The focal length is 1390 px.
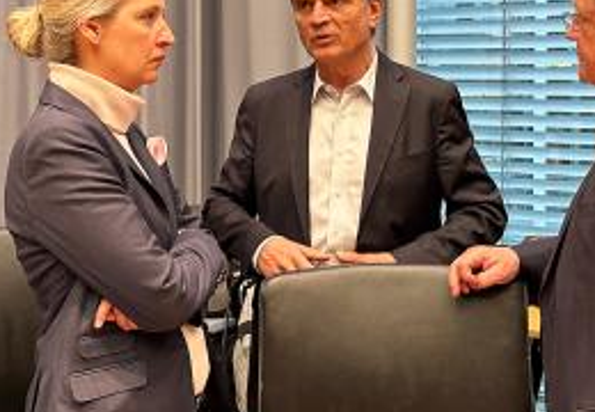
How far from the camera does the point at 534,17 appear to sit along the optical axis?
4.50 m

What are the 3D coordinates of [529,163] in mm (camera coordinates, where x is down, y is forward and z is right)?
(-140, 4572, 768)

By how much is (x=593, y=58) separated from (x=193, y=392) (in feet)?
3.00

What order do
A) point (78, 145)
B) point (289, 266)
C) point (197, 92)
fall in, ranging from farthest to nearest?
point (197, 92) > point (289, 266) > point (78, 145)

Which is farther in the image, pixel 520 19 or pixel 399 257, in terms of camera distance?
pixel 520 19

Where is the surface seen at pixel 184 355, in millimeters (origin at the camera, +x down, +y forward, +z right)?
(257, 2421, -194)

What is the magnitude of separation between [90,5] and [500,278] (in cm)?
83

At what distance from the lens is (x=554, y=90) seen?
176 inches

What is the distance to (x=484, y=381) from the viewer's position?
2.31 metres

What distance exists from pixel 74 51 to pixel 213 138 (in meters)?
2.14

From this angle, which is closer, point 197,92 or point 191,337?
point 191,337

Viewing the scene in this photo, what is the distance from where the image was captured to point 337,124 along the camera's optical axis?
3.06 metres

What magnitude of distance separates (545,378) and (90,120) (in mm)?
850

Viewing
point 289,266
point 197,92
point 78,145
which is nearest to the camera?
point 78,145

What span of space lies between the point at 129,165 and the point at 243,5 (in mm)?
2185

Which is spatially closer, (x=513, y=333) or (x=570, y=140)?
(x=513, y=333)

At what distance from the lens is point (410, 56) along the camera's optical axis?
452cm

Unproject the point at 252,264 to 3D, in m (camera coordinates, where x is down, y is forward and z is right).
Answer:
(0.12, 2.95, -0.09)

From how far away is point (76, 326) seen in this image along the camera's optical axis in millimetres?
2318

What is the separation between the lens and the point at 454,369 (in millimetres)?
2316

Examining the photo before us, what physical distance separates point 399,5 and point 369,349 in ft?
7.39

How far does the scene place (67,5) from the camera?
2.37 m

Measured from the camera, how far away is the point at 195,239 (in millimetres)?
2444
